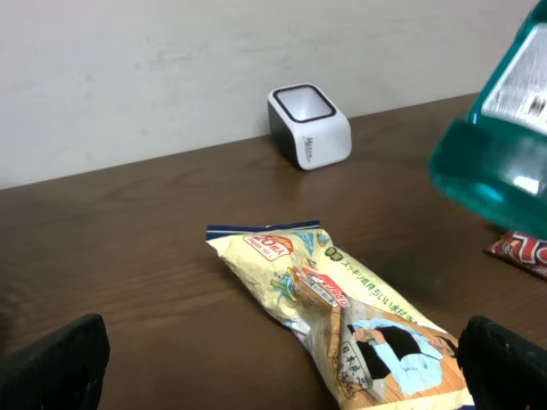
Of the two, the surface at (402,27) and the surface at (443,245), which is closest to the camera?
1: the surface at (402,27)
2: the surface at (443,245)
2
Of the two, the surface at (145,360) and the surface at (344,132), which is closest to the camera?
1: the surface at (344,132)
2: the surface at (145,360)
2
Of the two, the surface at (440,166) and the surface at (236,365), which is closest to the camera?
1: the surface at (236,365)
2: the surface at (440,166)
2
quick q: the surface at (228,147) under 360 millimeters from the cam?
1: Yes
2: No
2
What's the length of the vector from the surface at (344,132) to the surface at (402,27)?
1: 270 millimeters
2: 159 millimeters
1
